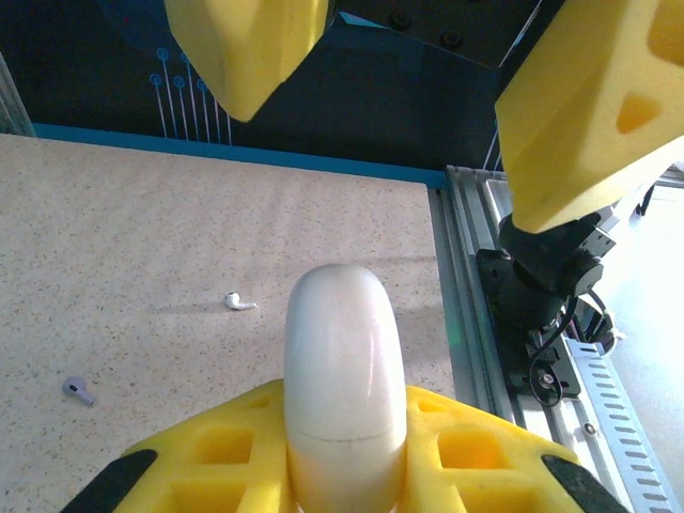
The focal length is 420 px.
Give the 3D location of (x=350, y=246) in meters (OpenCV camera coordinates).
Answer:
(0.010, -0.012, 0.525)

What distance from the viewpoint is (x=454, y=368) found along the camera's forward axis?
0.42 metres

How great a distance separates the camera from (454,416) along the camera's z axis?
0.236ft

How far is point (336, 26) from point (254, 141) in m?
0.22

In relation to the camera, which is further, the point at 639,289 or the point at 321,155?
the point at 321,155

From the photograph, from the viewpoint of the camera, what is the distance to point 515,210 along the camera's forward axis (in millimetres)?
68

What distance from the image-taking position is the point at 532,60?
0.09 metres

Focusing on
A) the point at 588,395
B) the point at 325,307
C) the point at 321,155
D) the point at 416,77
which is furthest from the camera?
the point at 321,155

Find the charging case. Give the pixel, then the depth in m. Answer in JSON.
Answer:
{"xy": [344, 363], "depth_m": 0.061}

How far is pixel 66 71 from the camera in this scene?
0.64 metres

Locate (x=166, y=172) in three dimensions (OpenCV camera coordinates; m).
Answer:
(-0.258, -0.122, 0.609)

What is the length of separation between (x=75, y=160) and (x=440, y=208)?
0.55 metres

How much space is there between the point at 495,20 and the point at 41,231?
1.829 ft

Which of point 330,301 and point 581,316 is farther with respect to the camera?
point 581,316

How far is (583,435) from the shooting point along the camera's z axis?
1.195 feet

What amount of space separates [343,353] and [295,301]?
1.4cm

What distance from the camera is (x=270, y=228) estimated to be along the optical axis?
1.765ft

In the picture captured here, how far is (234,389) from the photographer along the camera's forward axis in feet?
1.21
